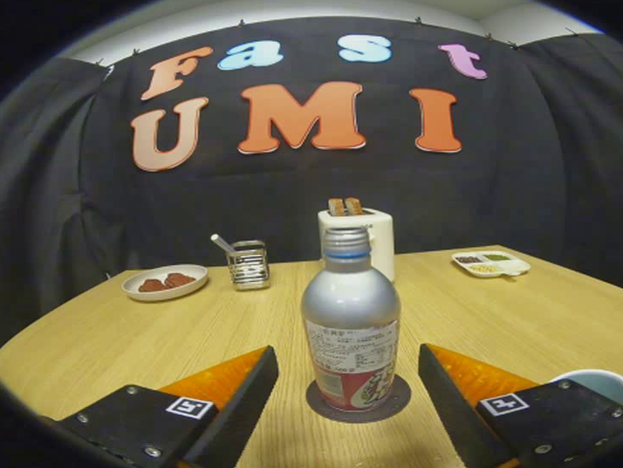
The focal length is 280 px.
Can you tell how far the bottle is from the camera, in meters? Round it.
0.16 m
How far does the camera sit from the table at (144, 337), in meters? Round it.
0.32 m
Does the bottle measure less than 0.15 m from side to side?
yes
